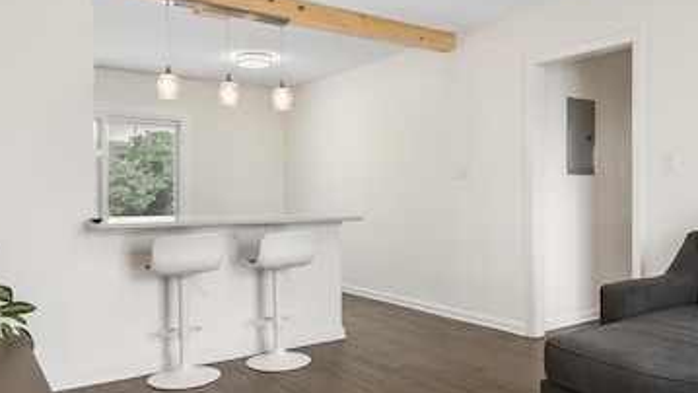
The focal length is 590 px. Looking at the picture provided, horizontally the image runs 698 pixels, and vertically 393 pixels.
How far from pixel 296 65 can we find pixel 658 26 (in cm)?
374

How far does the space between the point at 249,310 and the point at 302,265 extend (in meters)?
0.48

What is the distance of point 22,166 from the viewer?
324 centimetres

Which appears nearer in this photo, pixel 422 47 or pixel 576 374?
pixel 576 374

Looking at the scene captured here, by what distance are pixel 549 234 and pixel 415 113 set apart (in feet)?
5.73

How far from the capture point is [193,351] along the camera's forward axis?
3914mm

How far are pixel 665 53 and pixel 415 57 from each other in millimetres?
2432

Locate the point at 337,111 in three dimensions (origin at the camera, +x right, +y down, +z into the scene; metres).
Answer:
(-0.12, -0.98, 6.72)

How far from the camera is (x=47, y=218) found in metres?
3.32

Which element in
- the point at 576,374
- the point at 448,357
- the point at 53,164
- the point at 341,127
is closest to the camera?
the point at 576,374

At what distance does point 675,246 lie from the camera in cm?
355

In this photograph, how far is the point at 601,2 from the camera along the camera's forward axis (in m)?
3.88

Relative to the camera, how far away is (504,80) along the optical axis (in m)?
4.62

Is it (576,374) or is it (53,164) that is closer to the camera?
(576,374)

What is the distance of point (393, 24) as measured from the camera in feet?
15.4

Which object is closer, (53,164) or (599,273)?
(53,164)

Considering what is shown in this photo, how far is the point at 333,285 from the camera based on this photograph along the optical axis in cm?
459

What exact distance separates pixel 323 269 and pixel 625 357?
267 cm

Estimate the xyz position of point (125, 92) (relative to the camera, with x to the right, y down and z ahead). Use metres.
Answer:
(-2.48, -1.17, 6.60)

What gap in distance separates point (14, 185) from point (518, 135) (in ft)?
11.2

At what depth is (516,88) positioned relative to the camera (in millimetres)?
4521

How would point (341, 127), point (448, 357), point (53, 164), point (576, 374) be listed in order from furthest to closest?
point (341, 127) > point (448, 357) > point (53, 164) > point (576, 374)

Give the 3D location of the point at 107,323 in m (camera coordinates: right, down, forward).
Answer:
(-1.43, 0.75, 3.59)
